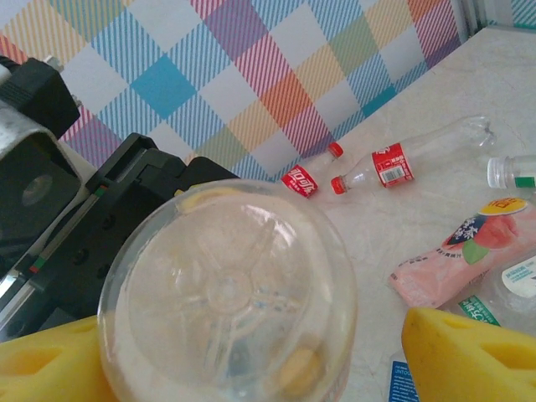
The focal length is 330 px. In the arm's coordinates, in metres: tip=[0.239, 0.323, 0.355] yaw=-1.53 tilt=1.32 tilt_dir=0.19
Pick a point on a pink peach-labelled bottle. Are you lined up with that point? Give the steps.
Pink peach-labelled bottle: at (461, 251)
Going straight down, the gripper lands at: (269, 326)
Offset right in the picture ~ 0.079 m
Offset up in the picture ~ 0.181 m
Picture right, in the arm's axes = (cos(yaw), sin(yaw)) = (cos(-1.53), sin(-1.53)) = (0.041, -0.999)
Picture up, in the arm's axes = (-sin(yaw), cos(yaw)) = (0.999, 0.041)
Move = offset right * picture right + offset up * picture up = 0.079 * (0.041, -0.999) + 0.181 * (0.999, 0.041) = (0.184, -0.072) m
Goal = tip + move = (0.239, 0.323) + (0.184, -0.072) = (0.423, 0.251) m
Length of the move = sqrt(0.184**2 + (-0.072)**2) = 0.198 m
Lined up (within 0.02 m)? 0.198 >= 0.02, so no
